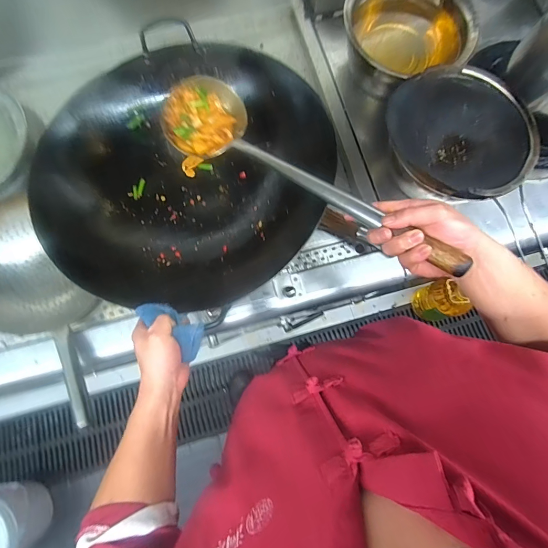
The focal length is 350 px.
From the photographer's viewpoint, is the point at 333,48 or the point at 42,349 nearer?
the point at 42,349

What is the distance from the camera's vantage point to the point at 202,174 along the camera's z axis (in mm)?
770

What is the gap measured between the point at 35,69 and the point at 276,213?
32.64 inches

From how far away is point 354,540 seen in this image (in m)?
0.199

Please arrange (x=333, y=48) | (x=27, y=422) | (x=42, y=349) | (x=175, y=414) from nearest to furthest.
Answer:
1. (x=175, y=414)
2. (x=42, y=349)
3. (x=333, y=48)
4. (x=27, y=422)

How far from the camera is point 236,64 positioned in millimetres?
691

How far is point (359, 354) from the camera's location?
0.395 m

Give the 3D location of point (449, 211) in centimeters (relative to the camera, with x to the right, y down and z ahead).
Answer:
(19.2, -6.8, 38.3)

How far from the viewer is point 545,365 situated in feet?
0.857

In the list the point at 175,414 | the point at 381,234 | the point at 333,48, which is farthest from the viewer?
the point at 333,48

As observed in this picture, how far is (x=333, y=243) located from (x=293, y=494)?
2.148 feet

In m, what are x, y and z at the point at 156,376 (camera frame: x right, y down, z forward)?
(-0.150, 0.130, 0.446)

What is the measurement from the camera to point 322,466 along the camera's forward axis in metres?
0.258

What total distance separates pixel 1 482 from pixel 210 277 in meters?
1.286

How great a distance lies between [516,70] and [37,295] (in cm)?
119.4

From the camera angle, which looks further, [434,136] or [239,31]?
[239,31]

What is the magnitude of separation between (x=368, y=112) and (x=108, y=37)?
2.543ft

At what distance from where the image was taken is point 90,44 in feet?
3.296

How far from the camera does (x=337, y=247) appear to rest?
850mm

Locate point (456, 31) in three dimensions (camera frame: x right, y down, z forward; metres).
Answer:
(0.430, -0.571, 0.822)

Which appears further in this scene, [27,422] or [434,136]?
[27,422]

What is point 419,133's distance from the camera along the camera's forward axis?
0.742 m

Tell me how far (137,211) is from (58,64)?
597mm
